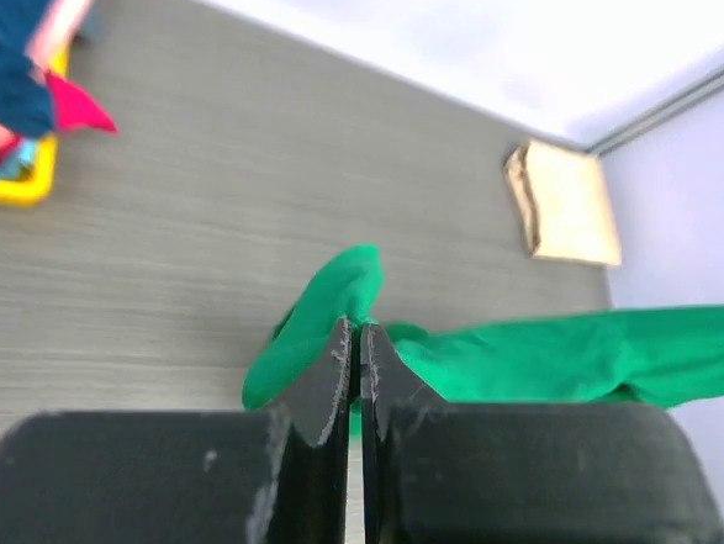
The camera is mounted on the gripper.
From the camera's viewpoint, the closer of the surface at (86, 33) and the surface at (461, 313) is the surface at (86, 33).
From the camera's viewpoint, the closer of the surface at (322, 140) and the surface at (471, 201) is the surface at (322, 140).
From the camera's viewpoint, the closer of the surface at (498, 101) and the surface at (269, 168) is the surface at (269, 168).
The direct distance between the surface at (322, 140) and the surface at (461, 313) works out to 307 millimeters.
